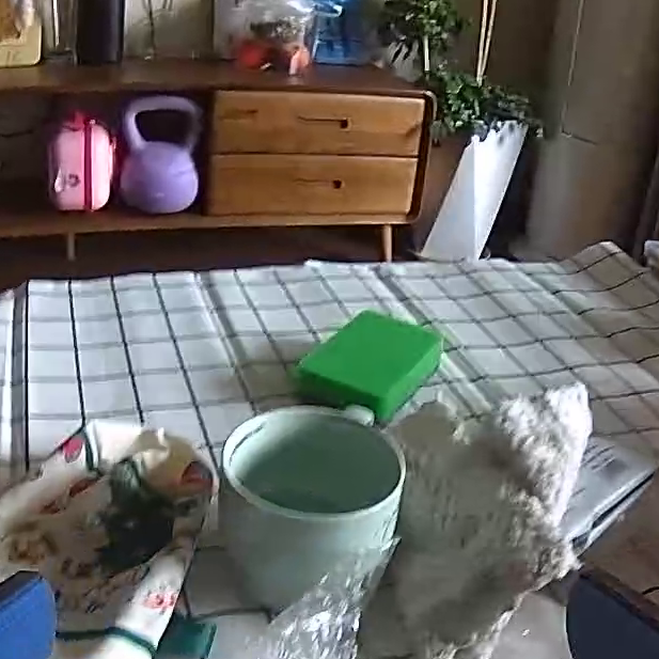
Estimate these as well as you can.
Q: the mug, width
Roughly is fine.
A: Approximately 4 inches
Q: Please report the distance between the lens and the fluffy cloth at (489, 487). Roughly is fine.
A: Approximately 15 inches
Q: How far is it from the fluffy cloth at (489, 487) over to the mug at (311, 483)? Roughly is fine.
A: Approximately 3 inches
